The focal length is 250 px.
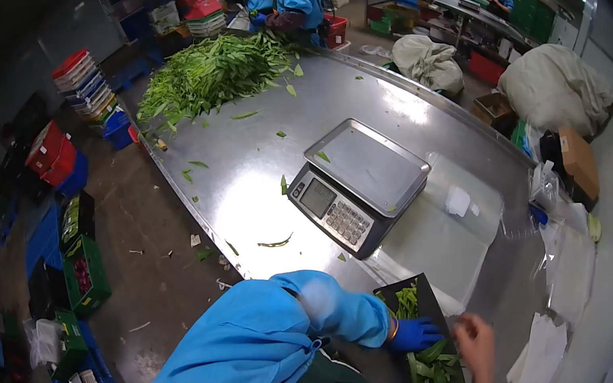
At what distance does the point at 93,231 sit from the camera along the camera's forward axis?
1575mm

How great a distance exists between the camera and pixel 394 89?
1030 mm

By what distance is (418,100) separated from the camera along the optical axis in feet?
3.206

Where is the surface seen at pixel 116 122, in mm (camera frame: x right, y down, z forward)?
(-2094, -809, 2036)

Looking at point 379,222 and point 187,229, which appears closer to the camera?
point 379,222

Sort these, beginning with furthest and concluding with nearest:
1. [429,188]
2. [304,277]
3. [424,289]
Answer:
1. [429,188]
2. [424,289]
3. [304,277]

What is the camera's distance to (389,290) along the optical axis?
1.947 ft

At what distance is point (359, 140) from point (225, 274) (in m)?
1.086

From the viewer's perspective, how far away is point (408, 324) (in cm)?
43.0

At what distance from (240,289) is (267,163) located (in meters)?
0.642

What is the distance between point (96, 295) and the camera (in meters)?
1.153

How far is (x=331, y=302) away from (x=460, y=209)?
562mm

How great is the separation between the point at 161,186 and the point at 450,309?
6.963 feet

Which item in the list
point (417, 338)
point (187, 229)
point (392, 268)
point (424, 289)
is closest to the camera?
point (417, 338)

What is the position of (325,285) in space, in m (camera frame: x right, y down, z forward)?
(0.030, 0.144, 0.355)

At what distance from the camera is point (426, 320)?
0.449 metres

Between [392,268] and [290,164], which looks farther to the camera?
[290,164]

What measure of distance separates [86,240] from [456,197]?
245.4 cm

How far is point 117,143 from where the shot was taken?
81.09 inches

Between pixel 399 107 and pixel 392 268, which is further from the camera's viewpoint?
pixel 399 107

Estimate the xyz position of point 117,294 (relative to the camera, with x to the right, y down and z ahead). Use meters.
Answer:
(-1.376, 0.742, 1.268)

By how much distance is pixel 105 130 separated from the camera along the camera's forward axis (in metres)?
1.911

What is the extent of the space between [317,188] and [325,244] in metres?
0.163
